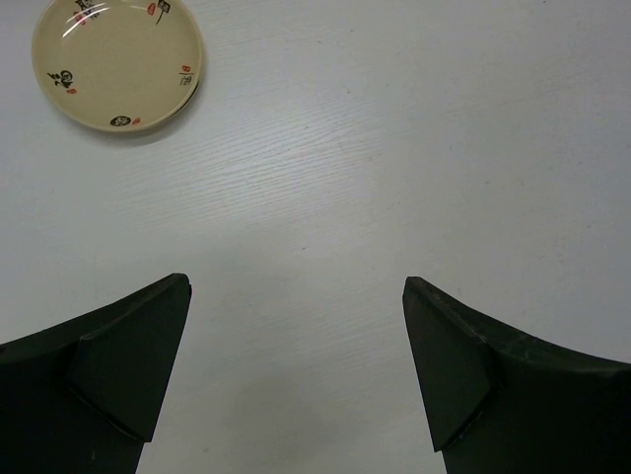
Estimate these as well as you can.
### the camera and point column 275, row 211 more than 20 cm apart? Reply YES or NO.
YES

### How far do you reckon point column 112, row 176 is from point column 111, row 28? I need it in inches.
5.7 in

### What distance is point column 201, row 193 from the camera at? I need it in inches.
15.0 in

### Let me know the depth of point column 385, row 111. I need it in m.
0.406 m

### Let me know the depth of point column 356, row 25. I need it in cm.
40.6 cm

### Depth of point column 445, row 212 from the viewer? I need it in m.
0.410 m

